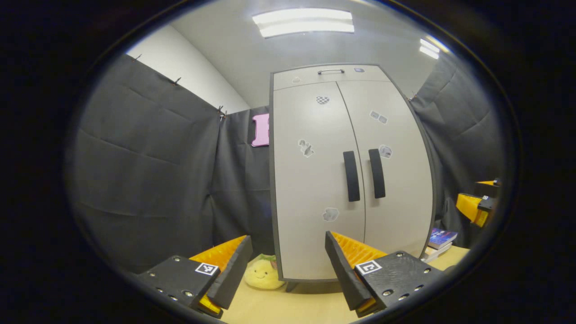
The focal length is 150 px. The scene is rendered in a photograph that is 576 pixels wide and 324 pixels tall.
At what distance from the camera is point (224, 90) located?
1874 millimetres

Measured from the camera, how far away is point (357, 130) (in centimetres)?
39.9

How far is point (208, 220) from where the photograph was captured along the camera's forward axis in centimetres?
86.6

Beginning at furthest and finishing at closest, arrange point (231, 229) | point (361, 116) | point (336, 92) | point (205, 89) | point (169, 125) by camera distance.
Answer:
point (205, 89) > point (231, 229) > point (169, 125) > point (336, 92) > point (361, 116)

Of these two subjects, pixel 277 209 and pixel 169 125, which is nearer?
pixel 277 209

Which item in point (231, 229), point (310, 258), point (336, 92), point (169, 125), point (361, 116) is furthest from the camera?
point (231, 229)

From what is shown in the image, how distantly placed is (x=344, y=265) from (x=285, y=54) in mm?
2374

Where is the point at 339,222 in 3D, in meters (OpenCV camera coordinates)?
(0.150, 0.188, 0.360)

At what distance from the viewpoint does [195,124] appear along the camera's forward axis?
37.55 inches

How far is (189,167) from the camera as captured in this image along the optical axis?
0.849 meters

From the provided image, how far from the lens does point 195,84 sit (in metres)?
1.224

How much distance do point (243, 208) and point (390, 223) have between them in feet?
3.023

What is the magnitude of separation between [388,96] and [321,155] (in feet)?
1.247

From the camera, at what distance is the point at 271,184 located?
44.4 centimetres

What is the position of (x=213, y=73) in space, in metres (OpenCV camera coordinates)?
(-1.111, -1.573, 1.569)

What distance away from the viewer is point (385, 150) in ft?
1.145

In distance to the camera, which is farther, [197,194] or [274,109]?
[197,194]

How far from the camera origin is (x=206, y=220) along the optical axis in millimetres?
849

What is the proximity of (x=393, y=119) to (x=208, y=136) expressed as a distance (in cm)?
125.1

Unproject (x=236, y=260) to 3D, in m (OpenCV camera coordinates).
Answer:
(-0.041, 0.090, 0.088)

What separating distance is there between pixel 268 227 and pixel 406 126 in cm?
101.7

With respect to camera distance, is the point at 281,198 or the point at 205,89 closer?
the point at 281,198

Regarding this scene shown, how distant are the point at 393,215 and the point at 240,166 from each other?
101.8cm
